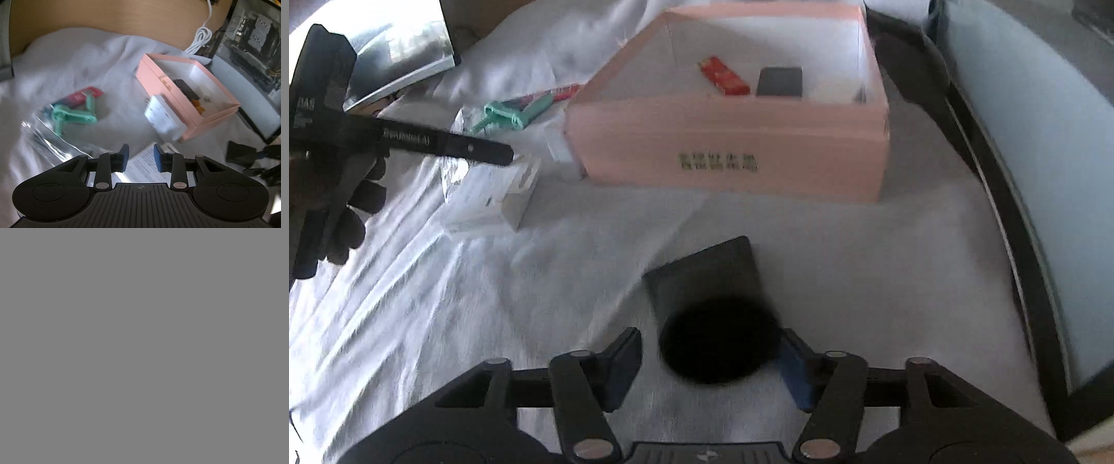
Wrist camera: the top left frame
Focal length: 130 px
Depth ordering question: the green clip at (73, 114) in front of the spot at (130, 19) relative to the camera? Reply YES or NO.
YES.
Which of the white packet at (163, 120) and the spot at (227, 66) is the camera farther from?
spot at (227, 66)
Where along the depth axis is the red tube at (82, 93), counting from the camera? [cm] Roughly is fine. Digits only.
22
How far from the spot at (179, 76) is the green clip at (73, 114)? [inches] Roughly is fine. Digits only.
12
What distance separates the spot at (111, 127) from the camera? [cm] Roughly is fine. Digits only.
20
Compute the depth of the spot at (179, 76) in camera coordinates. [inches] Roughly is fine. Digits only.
14
